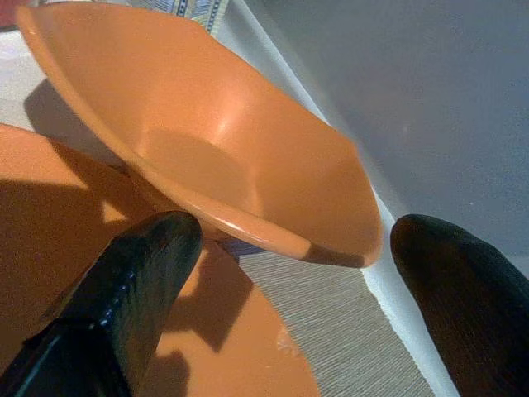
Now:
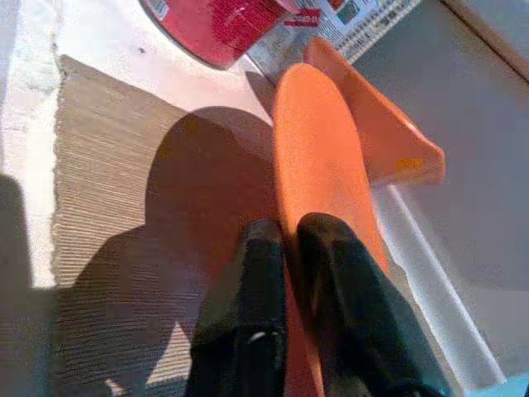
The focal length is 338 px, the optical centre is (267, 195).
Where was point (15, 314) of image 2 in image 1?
out of view
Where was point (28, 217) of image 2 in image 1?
out of view
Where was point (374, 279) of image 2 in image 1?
on the gripper
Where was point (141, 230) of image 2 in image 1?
out of view
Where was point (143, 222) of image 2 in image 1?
out of view
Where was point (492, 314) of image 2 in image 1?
hidden
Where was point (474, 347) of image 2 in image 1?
hidden
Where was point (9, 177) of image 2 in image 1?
out of view
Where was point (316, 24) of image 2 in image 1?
out of view
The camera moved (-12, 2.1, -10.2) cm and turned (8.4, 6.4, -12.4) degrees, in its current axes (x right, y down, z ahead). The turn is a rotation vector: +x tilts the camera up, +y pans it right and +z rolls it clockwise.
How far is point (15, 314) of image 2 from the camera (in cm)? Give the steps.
Match in image 1: out of view, so can't triangulate
Depth by eye ≈ 9.9 cm
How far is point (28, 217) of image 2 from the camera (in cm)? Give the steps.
Match in image 1: out of view, so can't triangulate
Depth by eye ≈ 11.5 cm
